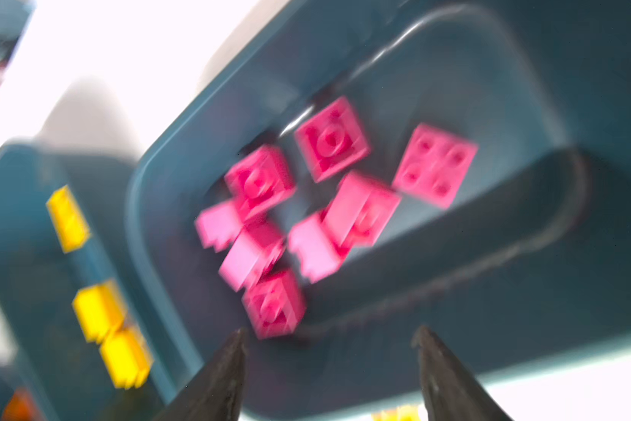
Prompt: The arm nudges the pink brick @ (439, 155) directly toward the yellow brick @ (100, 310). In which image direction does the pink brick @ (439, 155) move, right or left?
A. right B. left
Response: B

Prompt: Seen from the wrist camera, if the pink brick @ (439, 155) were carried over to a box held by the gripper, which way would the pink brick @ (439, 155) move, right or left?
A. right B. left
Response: B

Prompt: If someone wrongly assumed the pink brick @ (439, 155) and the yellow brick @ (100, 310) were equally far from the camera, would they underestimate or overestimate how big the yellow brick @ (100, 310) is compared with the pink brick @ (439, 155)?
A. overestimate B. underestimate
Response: B

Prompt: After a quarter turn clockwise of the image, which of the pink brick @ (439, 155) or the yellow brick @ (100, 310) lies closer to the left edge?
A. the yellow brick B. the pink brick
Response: A

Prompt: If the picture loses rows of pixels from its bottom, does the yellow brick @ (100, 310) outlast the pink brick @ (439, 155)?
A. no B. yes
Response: A

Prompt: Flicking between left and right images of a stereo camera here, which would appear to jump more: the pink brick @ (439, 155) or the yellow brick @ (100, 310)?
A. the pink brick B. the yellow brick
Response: A

